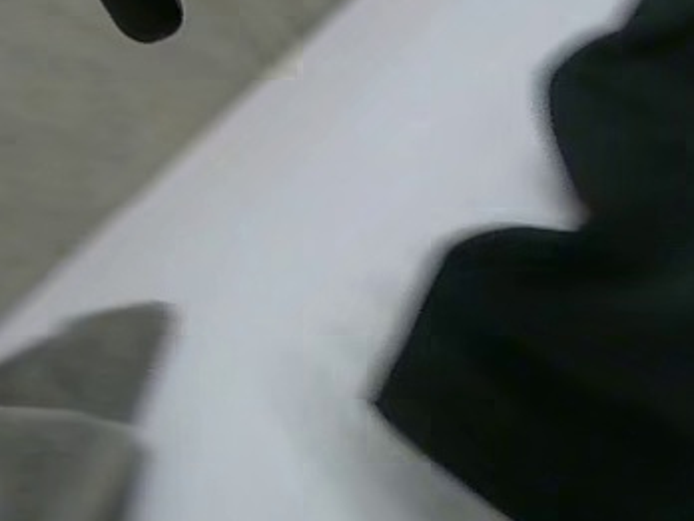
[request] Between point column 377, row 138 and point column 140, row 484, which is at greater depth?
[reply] In this photo, of point column 377, row 138 and point column 140, row 484, the more distant one is point column 377, row 138.
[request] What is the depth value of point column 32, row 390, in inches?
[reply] Relative to the camera, point column 32, row 390 sits at a depth of 16.8 in.
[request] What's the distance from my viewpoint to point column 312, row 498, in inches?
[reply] The distance from the camera to point column 312, row 498 is 12.6 in.
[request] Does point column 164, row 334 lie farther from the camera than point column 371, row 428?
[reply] yes
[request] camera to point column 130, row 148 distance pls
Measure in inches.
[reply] From the viewpoint of this photo, point column 130, row 148 is 26.2 in away.
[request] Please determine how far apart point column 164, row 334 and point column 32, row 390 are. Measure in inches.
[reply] In the real scene, point column 164, row 334 and point column 32, row 390 are separated by 2.7 in, point to point.
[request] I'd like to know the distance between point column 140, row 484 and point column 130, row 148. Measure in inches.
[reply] Measured point to point, point column 140, row 484 and point column 130, row 148 are 14.2 in apart.
